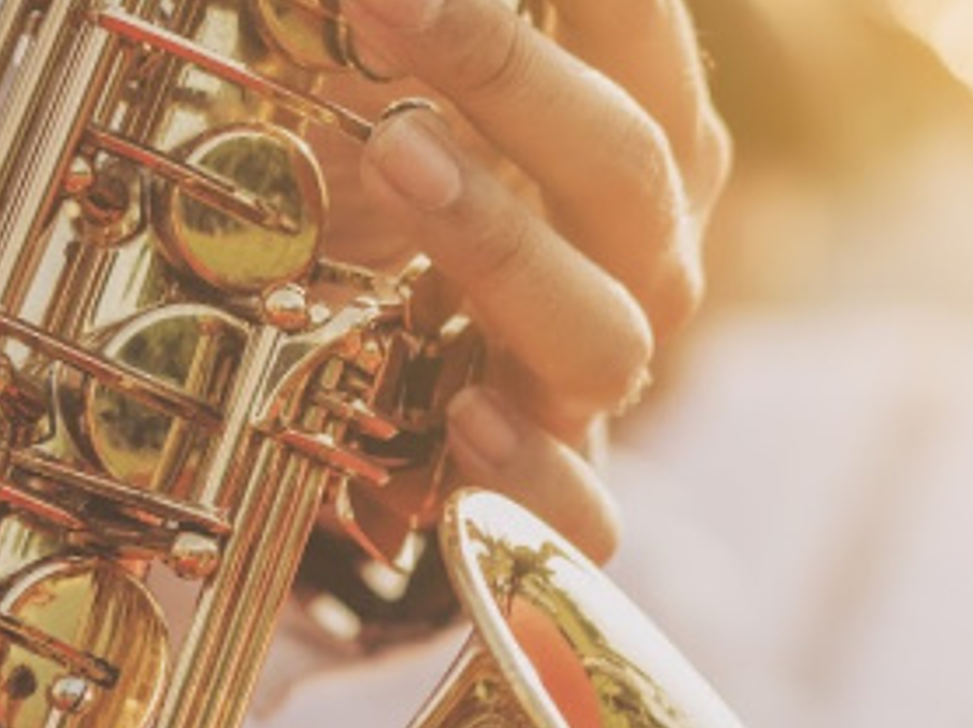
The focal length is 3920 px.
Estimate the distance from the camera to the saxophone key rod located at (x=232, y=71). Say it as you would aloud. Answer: Sixty centimetres.
